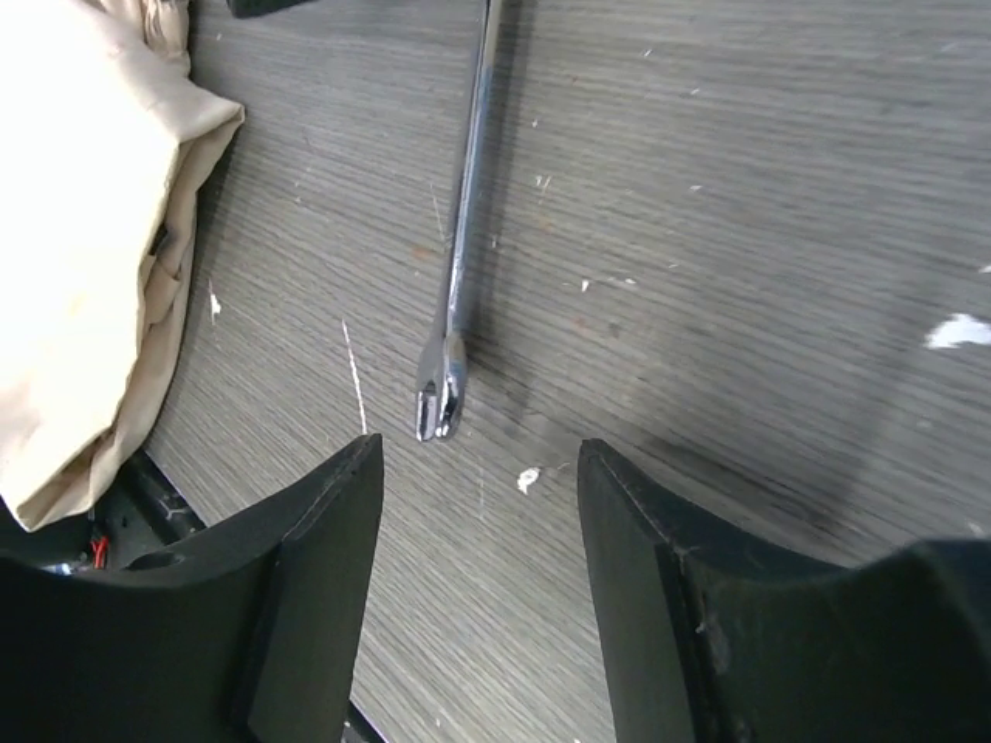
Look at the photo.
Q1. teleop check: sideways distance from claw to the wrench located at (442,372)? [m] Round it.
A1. 0.01 metres to the left

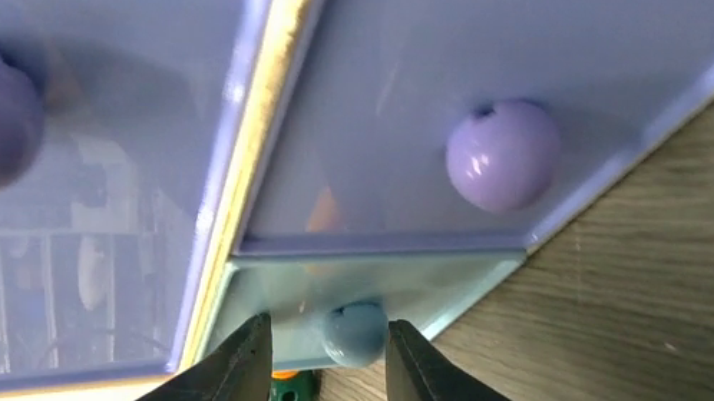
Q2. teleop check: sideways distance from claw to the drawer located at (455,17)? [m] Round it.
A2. 0.02 metres to the right

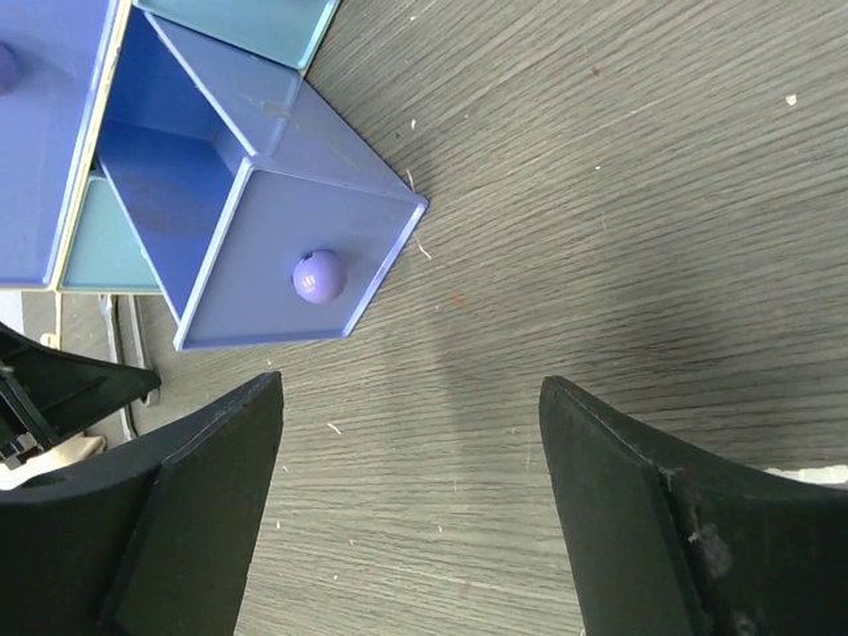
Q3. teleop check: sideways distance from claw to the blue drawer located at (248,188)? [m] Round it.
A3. 0.05 metres to the left

